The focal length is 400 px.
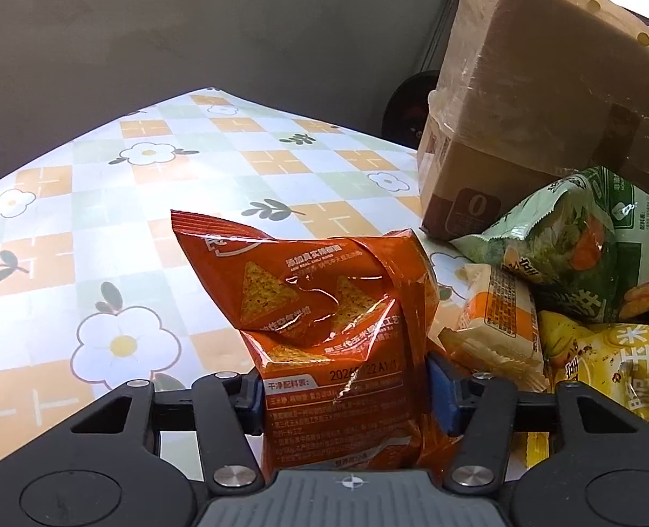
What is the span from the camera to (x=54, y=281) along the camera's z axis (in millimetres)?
221

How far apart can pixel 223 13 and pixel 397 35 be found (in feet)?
2.226

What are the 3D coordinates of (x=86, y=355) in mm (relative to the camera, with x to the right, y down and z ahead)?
(-129, 49, 187)

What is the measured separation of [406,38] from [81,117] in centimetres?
112.7

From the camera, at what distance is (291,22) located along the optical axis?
1032 mm

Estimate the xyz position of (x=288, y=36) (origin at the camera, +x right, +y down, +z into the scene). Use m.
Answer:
(-0.115, -0.664, 1.057)

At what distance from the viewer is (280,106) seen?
1201 mm

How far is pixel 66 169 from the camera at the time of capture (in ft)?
1.080

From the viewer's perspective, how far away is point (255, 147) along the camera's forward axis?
44.0 cm

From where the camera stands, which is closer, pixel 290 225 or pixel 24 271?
pixel 24 271

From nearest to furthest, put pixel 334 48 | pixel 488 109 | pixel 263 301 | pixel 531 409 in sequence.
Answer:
pixel 531 409, pixel 263 301, pixel 488 109, pixel 334 48

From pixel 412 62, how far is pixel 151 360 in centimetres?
152.4

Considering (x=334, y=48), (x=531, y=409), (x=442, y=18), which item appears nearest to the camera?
(x=531, y=409)

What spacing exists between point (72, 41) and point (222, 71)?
433 millimetres

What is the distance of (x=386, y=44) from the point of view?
1285 mm

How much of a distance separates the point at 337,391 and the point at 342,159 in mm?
380

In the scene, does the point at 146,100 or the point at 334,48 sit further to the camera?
the point at 334,48

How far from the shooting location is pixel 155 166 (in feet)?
1.198

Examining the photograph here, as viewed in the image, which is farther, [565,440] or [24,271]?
[24,271]

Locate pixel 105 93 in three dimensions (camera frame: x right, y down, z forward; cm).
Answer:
(-55.6, -41.9, 84.2)

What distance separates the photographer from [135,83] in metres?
0.879

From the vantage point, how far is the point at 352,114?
1401mm

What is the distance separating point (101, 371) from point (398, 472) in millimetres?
178
